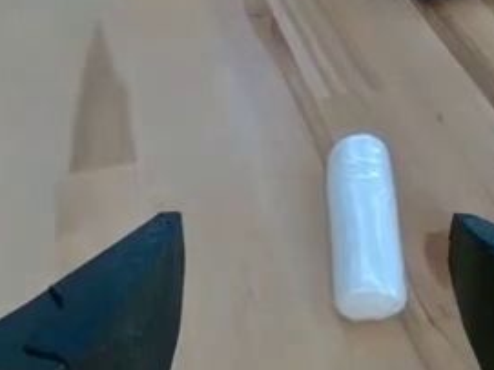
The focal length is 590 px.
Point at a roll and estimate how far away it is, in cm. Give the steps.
Position in the image: (365, 225)
Edges: (328, 229), (399, 224)
Size in pixels = sqrt((399 - 328)**2 + (229 - 224)**2) = 71 px
Real size ~ 2.8 cm
Depth = focal length * real size / size in pixels = 590 * 2.8 / 71 = 23.3 cm
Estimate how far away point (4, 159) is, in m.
0.283
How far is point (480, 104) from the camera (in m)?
0.307
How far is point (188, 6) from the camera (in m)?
0.373
